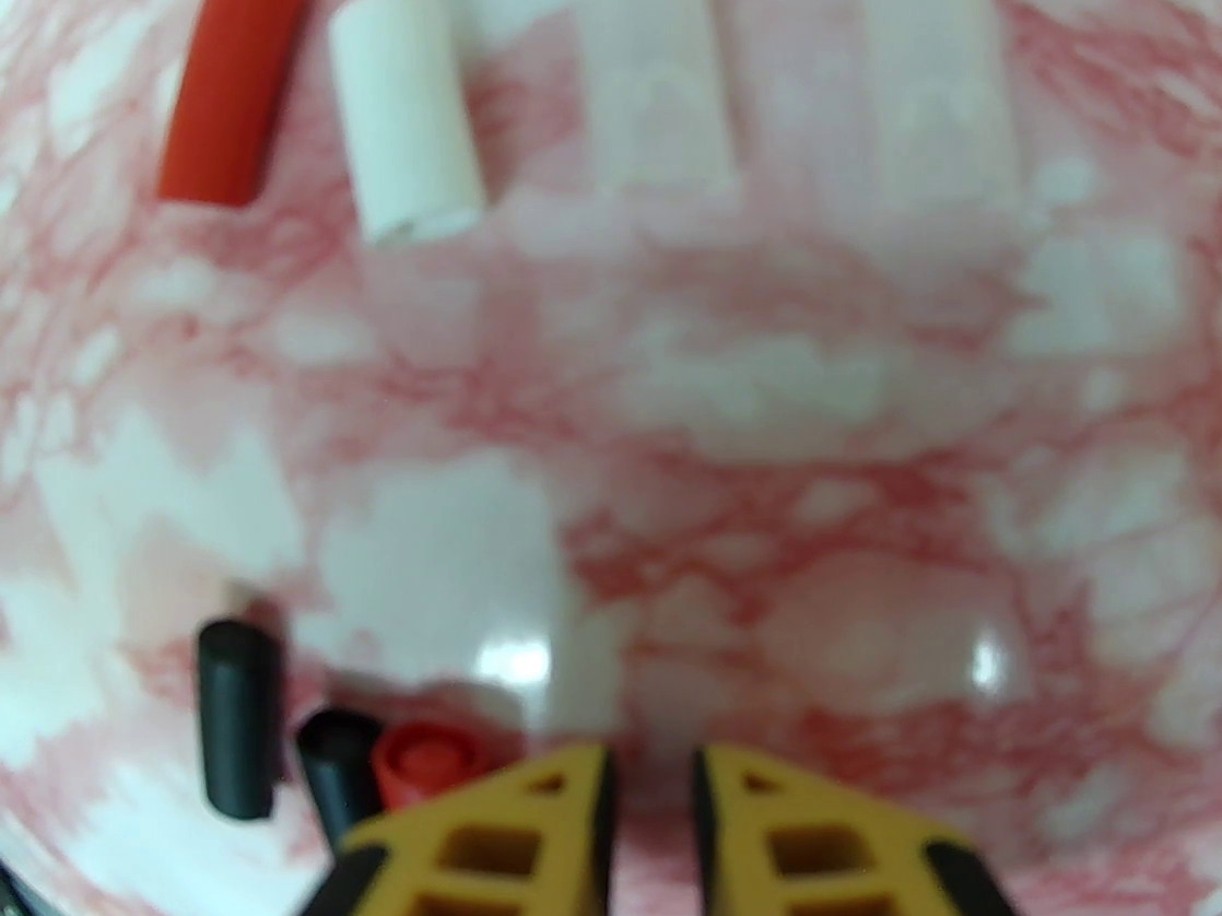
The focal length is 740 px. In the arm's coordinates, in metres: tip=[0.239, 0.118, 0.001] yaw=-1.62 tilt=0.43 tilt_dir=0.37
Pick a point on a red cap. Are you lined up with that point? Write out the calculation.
Red cap: at (231, 78)
Going straight down, the gripper lands at: (677, 770)
Offset right in the image ≈ -0.060 m
Offset up in the image ≈ 0.097 m
Image right, in the arm's axes = (cos(yaw), sin(yaw)) = (cos(-1.62), sin(-1.62)) = (-0.049, -0.999)
Image up, in the arm's axes = (-sin(yaw), cos(yaw)) = (0.999, -0.049)
Move = offset right * image right + offset up * image up = -0.060 * (-0.049, -0.999) + 0.097 * (0.999, -0.049) = (0.100, 0.055) m
Goal = tip + move = (0.239, 0.118) + (0.100, 0.055) = (0.339, 0.173) m
Distance to move = sqrt(0.100^2 + 0.055^2) = 0.114 m
Lined up (within 0.02 m)? 0.114 >= 0.02, so no
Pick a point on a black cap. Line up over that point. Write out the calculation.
Black cap: at (235, 721)
Going straight down, the gripper lands at: (677, 770)
Offset right in the image ≈ -0.070 m
Offset up in the image ≈ 0.001 m
Image right, in the arm's axes = (cos(yaw), sin(yaw)) = (cos(-1.62), sin(-1.62)) = (-0.049, -0.999)
Image up, in the arm's axes = (-sin(yaw), cos(yaw)) = (0.999, -0.049)
Move = offset right * image right + offset up * image up = -0.070 * (-0.049, -0.999) + 0.001 * (0.999, -0.049) = (0.004, 0.070) m
Goal = tip + move = (0.239, 0.118) + (0.004, 0.070) = (0.243, 0.188) m
Distance to move = sqrt(0.004^2 + 0.070^2) = 0.070 m
Lined up to begin with (within 0.02 m)? 0.070 >= 0.02, so no
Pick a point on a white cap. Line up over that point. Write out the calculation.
White cap: at (403, 110)
Going straight down, the gripper lands at: (677, 770)
Offset right in the image ≈ -0.028 m
Offset up in the image ≈ 0.086 m
Image right, in the arm's axes = (cos(yaw), sin(yaw)) = (cos(-1.62), sin(-1.62)) = (-0.049, -0.999)
Image up, in the arm's axes = (-sin(yaw), cos(yaw)) = (0.999, -0.049)
Move = offset right * image right + offset up * image up = -0.028 * (-0.049, -0.999) + 0.086 * (0.999, -0.049) = (0.087, 0.024) m
Goal = tip + move = (0.239, 0.118) + (0.087, 0.024) = (0.326, 0.142) m
Distance to move = sqrt(0.087^2 + 0.024^2) = 0.090 m
Lined up to begin with (within 0.02 m)? 0.090 >= 0.02, so no
